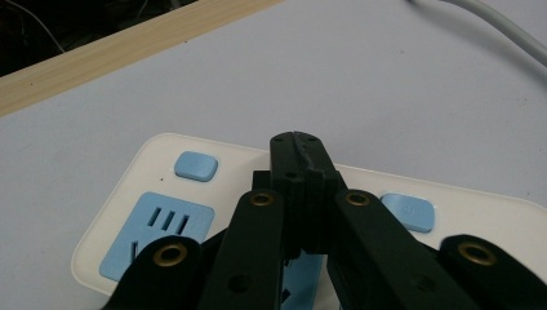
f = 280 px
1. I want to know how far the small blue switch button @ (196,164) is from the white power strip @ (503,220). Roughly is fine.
115mm
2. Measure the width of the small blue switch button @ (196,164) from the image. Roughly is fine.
12mm
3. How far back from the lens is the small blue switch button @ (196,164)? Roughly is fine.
119mm
